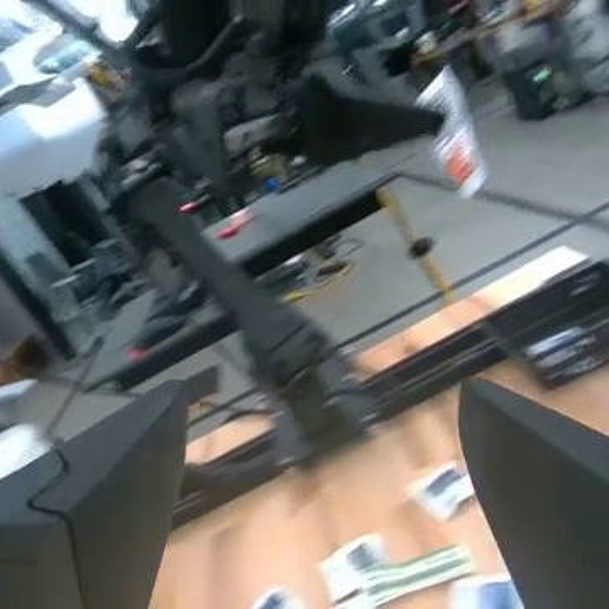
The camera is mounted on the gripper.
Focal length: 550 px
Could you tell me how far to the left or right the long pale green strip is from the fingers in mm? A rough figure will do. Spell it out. right: eighty-four millimetres
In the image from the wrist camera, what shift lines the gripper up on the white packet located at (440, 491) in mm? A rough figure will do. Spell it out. right: one hundred thirty-nine millimetres; down: two hundred seventy-six millimetres
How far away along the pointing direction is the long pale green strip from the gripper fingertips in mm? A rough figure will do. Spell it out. two hundred thirty-five millimetres
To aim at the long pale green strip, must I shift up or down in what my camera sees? down
